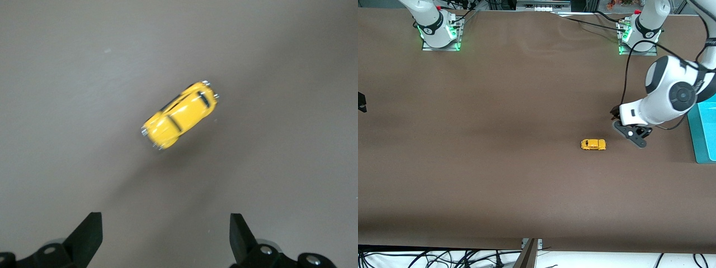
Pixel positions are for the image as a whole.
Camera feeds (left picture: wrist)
What distance is the car at (x=179, y=114) from the camera at (centimetres)? A rough figure will do. Write numbers in words.
=> Twenty-nine centimetres.
What is the depth value of point (x=172, y=219) (centimetres)? A rough figure will do. Write numbers in words.
=> Thirty-four centimetres.
Is the camera more than 10 centimetres away from point (x=116, y=193)? Yes or no?
=> Yes.
what depth is point (x=316, y=202) at
Report lengths in centimetres. A rough figure will do. Write numbers in words.
=> Thirty-eight centimetres.
I want the one farther from the camera, point (x=85, y=225) or point (x=337, y=130).
=> Point (x=337, y=130).
Where along the depth axis is point (x=186, y=231), counting from the camera (centimetres)? A rough figure will do. Write numbers in words.
=> Thirty-five centimetres.
How far away does point (x=29, y=216) sit from the point where this was shot (centimetres)? A rough figure will do. Write numbers in words.
=> Thirty centimetres.
